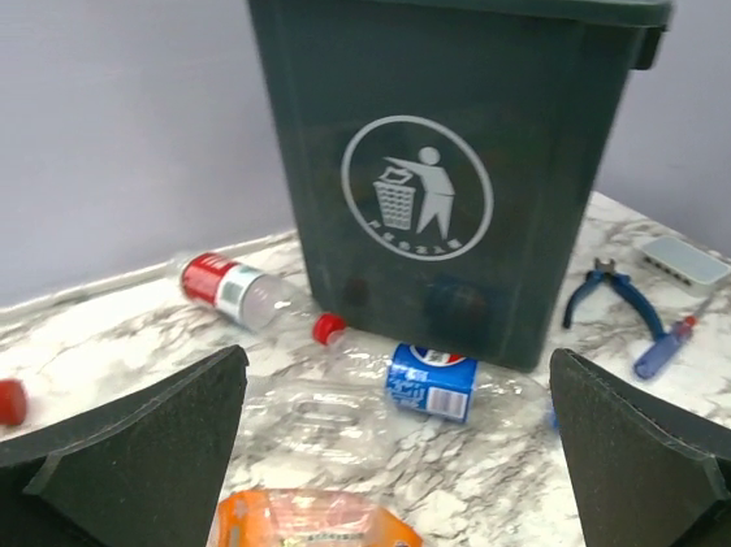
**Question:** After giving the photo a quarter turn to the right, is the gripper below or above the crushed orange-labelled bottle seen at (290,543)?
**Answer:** below

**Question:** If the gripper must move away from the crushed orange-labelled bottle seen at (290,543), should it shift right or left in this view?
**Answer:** right

